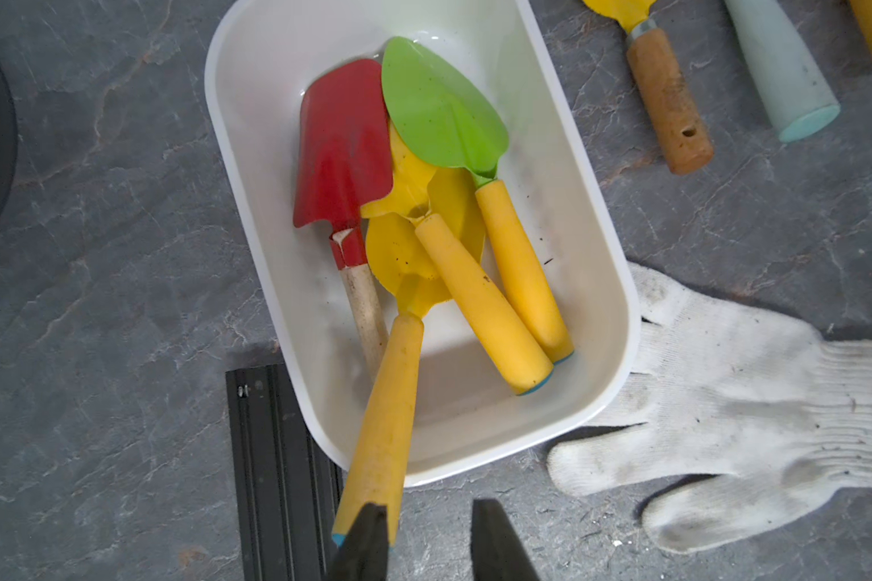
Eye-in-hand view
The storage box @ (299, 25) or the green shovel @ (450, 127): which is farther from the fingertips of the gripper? the storage box
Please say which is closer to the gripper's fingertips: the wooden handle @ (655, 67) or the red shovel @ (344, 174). the red shovel
